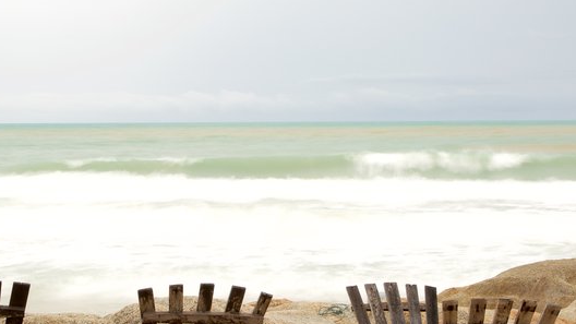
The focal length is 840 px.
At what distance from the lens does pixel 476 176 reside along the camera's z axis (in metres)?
34.2

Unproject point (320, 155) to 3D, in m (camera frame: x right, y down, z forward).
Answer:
(1.51, -0.31, 40.36)

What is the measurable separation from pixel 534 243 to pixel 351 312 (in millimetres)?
9356

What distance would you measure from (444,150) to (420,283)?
30827 mm

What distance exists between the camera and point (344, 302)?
483 inches

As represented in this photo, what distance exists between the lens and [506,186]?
30972 mm

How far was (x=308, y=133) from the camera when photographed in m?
66.8

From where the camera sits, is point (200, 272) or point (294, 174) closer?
point (200, 272)

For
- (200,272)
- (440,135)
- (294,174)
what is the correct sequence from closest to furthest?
(200,272) → (294,174) → (440,135)

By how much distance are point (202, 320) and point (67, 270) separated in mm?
10083

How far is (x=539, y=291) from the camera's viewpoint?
12.1 m

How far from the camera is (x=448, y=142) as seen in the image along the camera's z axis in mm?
51477

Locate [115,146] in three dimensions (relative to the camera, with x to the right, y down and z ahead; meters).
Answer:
(-9.84, -0.87, 47.30)

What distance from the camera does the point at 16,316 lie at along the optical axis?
4950 millimetres

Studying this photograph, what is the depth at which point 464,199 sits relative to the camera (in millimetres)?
26560

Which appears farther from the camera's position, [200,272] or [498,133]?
[498,133]

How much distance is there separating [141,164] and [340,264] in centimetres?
2252

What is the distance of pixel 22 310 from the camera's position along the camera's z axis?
4.96 metres

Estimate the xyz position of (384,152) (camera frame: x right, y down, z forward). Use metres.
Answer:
(4.85, -0.49, 42.94)

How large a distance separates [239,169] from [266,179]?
2766 millimetres

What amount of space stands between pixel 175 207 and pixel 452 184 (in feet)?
37.4

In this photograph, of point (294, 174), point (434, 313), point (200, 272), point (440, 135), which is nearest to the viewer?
point (434, 313)
